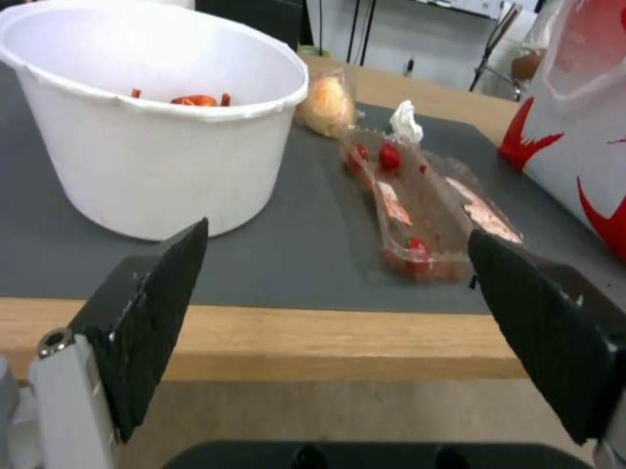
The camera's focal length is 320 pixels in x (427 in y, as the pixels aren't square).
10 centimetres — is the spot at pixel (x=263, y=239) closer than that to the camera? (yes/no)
no
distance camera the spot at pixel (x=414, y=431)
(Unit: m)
about 1.078 metres
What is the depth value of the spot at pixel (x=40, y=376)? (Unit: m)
about 0.062 metres
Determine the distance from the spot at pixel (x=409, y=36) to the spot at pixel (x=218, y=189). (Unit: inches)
about 126.1 inches
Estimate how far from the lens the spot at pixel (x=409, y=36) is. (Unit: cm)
about 295.4 centimetres
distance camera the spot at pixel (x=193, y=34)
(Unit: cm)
about 34.9 centimetres
